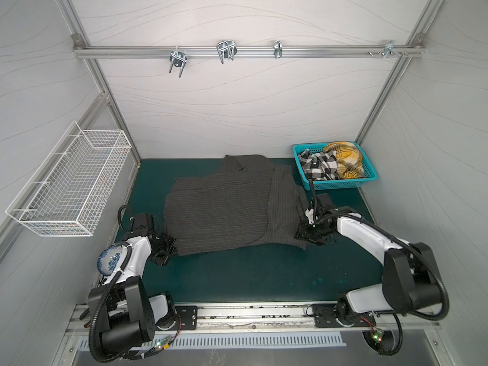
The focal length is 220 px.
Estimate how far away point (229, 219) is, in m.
1.012
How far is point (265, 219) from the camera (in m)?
0.977
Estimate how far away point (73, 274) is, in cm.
76.4
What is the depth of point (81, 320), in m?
0.747
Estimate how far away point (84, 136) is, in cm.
78.9
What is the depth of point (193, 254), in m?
0.890
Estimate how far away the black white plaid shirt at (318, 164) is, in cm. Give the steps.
Actual span: about 18.2 cm
Edges: (300, 166), (337, 163)
Apparent span = sqrt((337 - 300)^2 + (166 - 163)^2) = 37 px
Distance from the camera = focal length * actual span / apparent span = 220 * 18.2 / 37 = 108.2 cm
